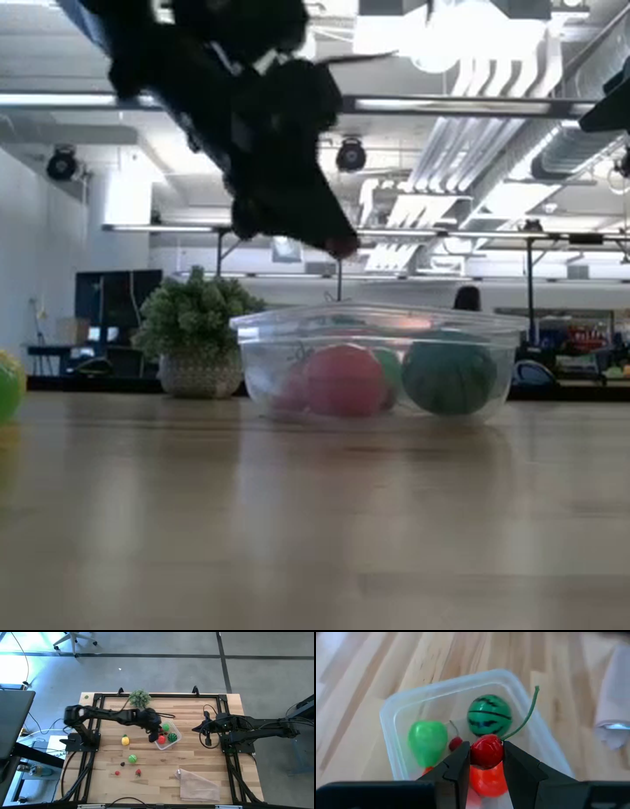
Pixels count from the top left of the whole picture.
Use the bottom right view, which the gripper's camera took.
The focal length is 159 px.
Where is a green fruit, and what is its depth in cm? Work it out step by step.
Location: (428, 738)
Endpoints: (427, 721), (427, 767)
Apparent size = 767 - 721 = 46 px
Real size ≈ 5.7 cm
Distance = focal length × real size / apparent size = 159 × 5.7 / 46 = 19.7 cm
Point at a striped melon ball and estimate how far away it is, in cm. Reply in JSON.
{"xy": [489, 716], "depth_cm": 19.2}
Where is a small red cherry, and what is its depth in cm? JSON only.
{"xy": [486, 751], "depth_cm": 9.7}
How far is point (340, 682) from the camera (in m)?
0.242
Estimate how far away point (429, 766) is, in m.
0.195
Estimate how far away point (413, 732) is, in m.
0.186
